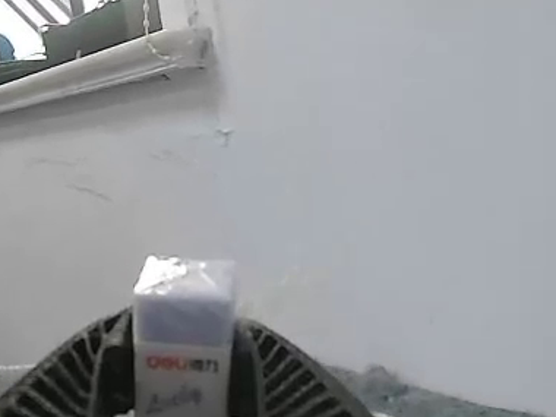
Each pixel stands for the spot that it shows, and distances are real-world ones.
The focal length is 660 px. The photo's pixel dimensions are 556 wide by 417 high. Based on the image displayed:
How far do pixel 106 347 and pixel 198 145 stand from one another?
44.1cm

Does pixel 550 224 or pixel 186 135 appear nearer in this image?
pixel 550 224

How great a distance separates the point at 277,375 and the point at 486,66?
306 mm

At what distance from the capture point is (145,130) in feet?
1.934

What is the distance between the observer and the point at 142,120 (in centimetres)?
58.8

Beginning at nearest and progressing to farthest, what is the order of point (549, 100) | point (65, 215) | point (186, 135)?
1. point (549, 100)
2. point (186, 135)
3. point (65, 215)

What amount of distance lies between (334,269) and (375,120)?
112mm

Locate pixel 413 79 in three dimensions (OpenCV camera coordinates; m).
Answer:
(0.081, -0.077, 0.402)

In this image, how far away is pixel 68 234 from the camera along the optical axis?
72.1 centimetres

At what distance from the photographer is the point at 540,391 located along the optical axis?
0.384 m

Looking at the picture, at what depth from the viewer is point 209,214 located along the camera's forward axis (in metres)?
0.551

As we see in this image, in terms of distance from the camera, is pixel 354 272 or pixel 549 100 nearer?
pixel 549 100

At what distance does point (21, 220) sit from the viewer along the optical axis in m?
0.794

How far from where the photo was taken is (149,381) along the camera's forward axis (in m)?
0.116

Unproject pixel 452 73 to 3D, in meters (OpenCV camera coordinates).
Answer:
(0.099, -0.077, 0.384)

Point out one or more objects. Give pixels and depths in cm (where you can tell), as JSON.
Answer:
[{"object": "plain white wall", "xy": [449, 109], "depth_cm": 39.0}, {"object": "cluttered sill", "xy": [62, 57]}]

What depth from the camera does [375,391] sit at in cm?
42.5

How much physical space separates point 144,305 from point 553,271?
30.9 centimetres
